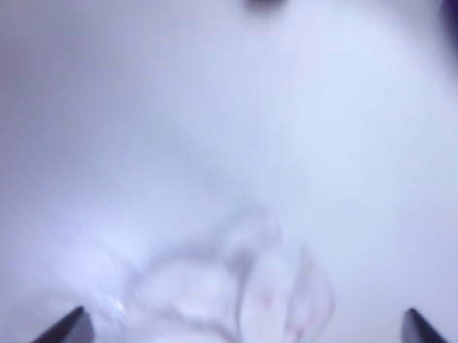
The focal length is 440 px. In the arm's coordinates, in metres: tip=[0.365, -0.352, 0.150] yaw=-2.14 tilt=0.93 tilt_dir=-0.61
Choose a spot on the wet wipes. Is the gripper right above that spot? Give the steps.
Wet wipes: pixel (232, 301)
Where the gripper would land: (251, 325)
Error right in the image ≈ -0.009 m
Error up in the image ≈ 0.010 m
Image right, in the arm's axes = (cos(yaw), sin(yaw)) = (cos(-2.14), sin(-2.14)) = (-0.539, -0.842)
Image up, in the arm's axes = (-sin(yaw), cos(yaw)) = (0.842, -0.539)
Move = error right × image right + error up × image up = -0.009 × (-0.539, -0.842) + 0.010 × (0.842, -0.539) = (0.013, 0.002) m
Goal = tip + move = (0.365, -0.352) + (0.013, 0.002) = (0.378, -0.350) m
Length of the move = √(0.013² + 0.002²) = 0.013 m
Lined up (within 0.02 m)? 0.013 < 0.02, so yes
